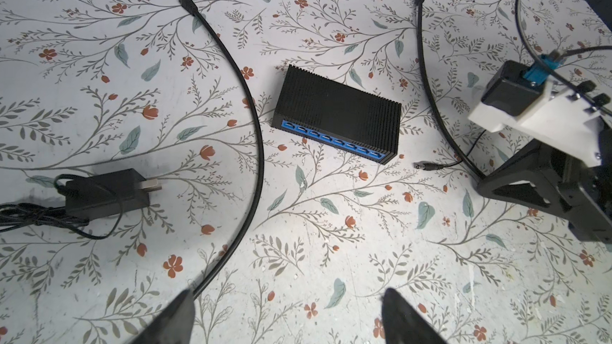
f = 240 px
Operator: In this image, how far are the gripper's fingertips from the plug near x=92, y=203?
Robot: Approx. 18.1 cm.
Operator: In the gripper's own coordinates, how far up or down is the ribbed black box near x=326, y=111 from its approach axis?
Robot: Up by 1.9 cm.
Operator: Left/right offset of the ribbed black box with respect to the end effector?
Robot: Right by 4.6 cm.
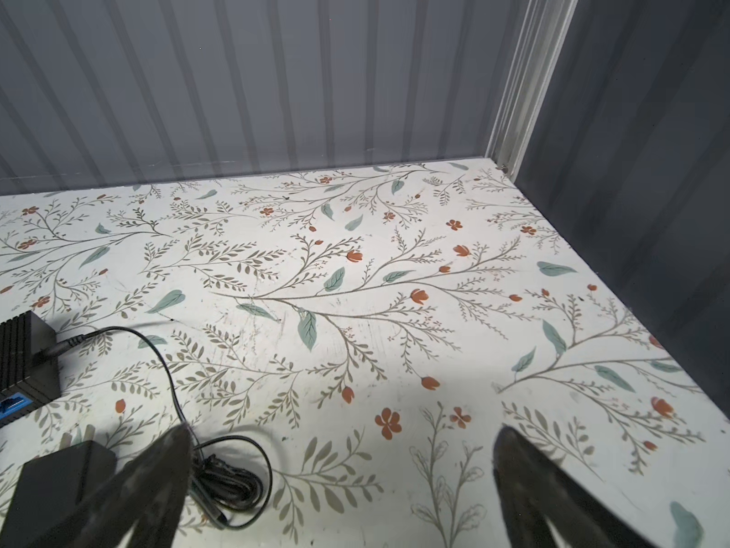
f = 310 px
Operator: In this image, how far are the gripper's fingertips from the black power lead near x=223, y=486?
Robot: Approx. 11.7 cm.
